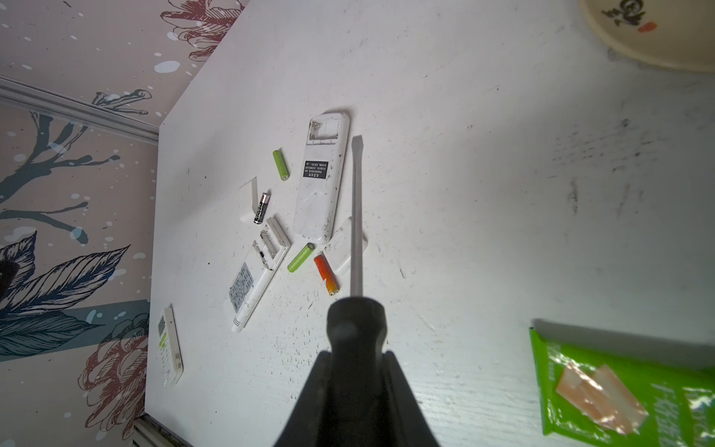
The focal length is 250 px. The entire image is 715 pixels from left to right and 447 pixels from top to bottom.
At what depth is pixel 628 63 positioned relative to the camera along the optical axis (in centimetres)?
14.4

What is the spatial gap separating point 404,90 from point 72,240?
0.838 m

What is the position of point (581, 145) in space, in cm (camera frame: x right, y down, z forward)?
(13.7, -4.2, 15.3)

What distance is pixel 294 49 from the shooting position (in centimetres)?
35.0

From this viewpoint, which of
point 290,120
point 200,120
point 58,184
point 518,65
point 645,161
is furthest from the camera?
point 58,184

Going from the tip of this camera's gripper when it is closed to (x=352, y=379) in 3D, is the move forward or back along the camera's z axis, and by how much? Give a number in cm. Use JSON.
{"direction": "back", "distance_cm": 2.8}

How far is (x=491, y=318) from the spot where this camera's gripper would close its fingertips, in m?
0.124

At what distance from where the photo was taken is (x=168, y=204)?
62.4cm

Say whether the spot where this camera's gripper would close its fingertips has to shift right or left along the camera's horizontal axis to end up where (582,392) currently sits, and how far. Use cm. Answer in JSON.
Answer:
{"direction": "right", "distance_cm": 12.0}

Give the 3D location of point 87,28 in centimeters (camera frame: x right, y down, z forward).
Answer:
(-52.2, -34.6, 48.6)

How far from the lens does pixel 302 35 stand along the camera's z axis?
1.119 feet

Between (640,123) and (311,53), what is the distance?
0.322m

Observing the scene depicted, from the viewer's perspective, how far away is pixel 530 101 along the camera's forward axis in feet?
0.561

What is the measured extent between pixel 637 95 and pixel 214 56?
0.653 meters

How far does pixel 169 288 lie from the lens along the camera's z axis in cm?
56.3

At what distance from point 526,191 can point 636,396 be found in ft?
0.361

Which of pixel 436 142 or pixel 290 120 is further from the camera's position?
pixel 290 120

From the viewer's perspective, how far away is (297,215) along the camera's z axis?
11.32 inches

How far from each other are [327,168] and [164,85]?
63.4 cm

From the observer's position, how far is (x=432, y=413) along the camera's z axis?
7.56 inches

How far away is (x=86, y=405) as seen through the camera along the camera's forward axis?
0.572 meters

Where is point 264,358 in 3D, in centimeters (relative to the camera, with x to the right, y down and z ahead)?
(-12.0, 16.9, 32.6)

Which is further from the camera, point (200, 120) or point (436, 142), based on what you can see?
point (200, 120)

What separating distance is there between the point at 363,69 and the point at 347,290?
0.716 ft

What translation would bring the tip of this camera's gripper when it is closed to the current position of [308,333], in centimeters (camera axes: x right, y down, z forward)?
(-5.3, 7.0, 18.7)

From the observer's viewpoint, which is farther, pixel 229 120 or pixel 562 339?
pixel 229 120

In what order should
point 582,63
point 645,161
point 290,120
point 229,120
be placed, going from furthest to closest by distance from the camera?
1. point 229,120
2. point 290,120
3. point 582,63
4. point 645,161
